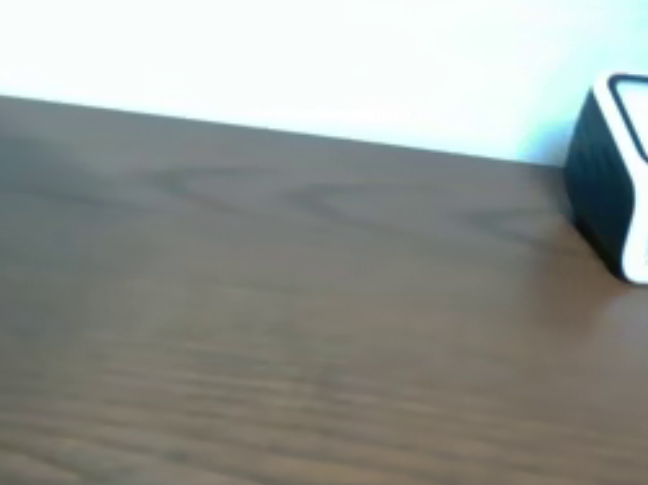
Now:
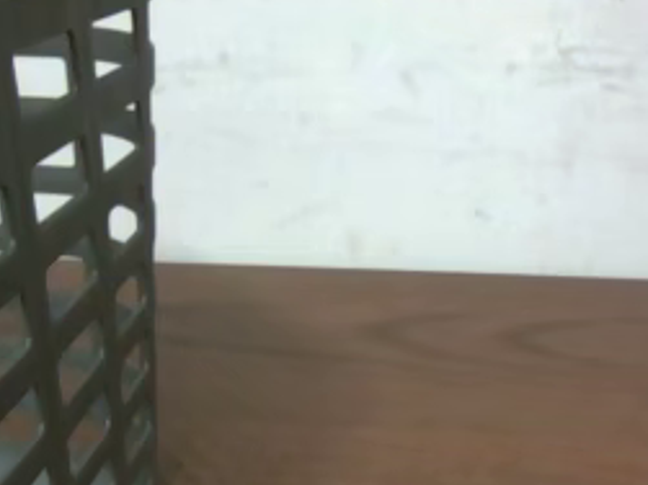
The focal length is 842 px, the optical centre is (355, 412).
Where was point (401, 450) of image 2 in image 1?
[177, 304]
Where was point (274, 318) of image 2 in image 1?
[49, 159]
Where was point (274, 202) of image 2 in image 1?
[52, 28]
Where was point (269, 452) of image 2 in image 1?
[33, 301]
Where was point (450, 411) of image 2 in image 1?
[232, 268]
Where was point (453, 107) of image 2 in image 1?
out of view
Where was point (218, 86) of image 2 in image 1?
out of view
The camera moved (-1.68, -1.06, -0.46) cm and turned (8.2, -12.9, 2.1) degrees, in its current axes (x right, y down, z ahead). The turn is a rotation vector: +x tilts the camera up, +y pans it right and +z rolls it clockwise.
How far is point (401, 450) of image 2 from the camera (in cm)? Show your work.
Match in image 1: (177, 304)
Lens distortion: small
Without the rotation = (177, 304) rotated by (-8.2, 12.9, -2.1) degrees = (369, 430)
Shift in x = 369 - 401 = -32 px
Pixels from centre = 369 - 355 = 14 px
Depth = (focal length · move right - pixels from centre · move ahead) / shift = (842 · (-1.68) - 14 · (-0.46)) / (-32) = (-1414.56 - (-6.44)) / (-32) = -1408.12 / (-32) = 44.0 cm
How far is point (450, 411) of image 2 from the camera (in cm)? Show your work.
Match in image 1: (232, 268)
Lens distortion: small
Without the rotation = (232, 268) rotated by (-8.2, 12.9, -2.1) degrees = (420, 392)
Shift in x = 420 - 450 = -30 px
Pixels from centre = 420 - 355 = 65 px
Depth = (focal length · move right - pixels from centre · move ahead) / shift = (842 · (-1.68) - 65 · (-0.46)) / (-30) = (-1414.56 - (-29.9)) / (-30) = -1384.66 / (-30) = 46.2 cm
